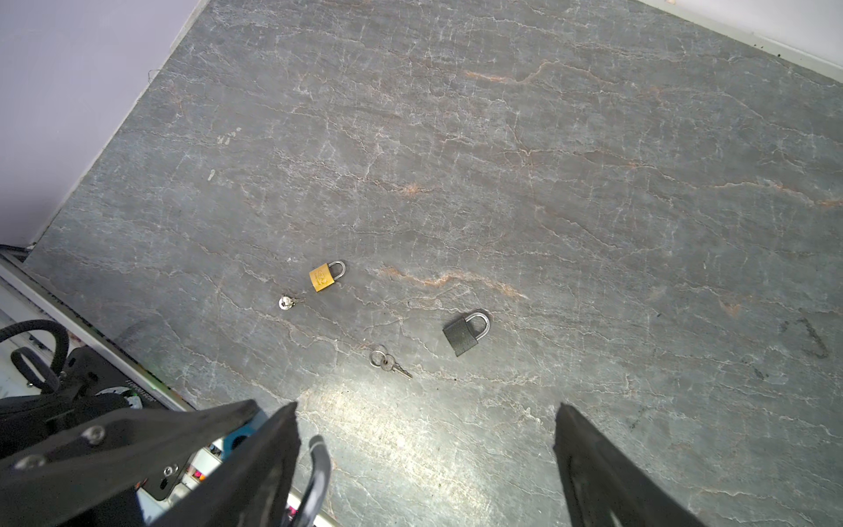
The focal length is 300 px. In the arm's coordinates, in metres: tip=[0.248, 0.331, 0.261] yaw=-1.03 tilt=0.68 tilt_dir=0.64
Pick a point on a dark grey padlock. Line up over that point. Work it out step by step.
Dark grey padlock: at (458, 332)
Spot straight below the gripper: (441, 348)
Error right in the image ≈ 0.020 m
Error up in the image ≈ 0.017 m
Image right, in the arm's axes = (cos(yaw), sin(yaw)) = (cos(-1.03), sin(-1.03)) = (0.515, -0.857)
Image up, in the arm's axes = (-sin(yaw), cos(yaw)) = (0.857, 0.515)
Move = error right * image right + error up * image up = 0.020 * (0.515, -0.857) + 0.017 * (0.857, 0.515) = (0.025, -0.008) m
New position = tip + move = (0.248, 0.331) + (0.025, -0.008) = (0.273, 0.323) m
Distance to move = sqrt(0.025^2 + (-0.008)^2) = 0.026 m
Already lined up (within 0.02 m)? 0.026 >= 0.02, so no
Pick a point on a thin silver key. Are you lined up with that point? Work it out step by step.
Thin silver key: at (390, 366)
Spot straight below the gripper: (441, 348)
Error right in the image ≈ -0.057 m
Error up in the image ≈ -0.019 m
Image right, in the arm's axes = (cos(yaw), sin(yaw)) = (cos(-1.03), sin(-1.03)) = (0.515, -0.857)
Image up, in the arm's axes = (-sin(yaw), cos(yaw)) = (0.857, 0.515)
Move = error right * image right + error up * image up = -0.057 * (0.515, -0.857) + (-0.019) * (0.857, 0.515) = (-0.046, 0.039) m
New position = tip + move = (0.248, 0.331) + (-0.046, 0.039) = (0.202, 0.370) m
Distance to move = sqrt((-0.046)^2 + 0.039^2) = 0.060 m
Lined up (within 0.02 m)? 0.060 >= 0.02, so no
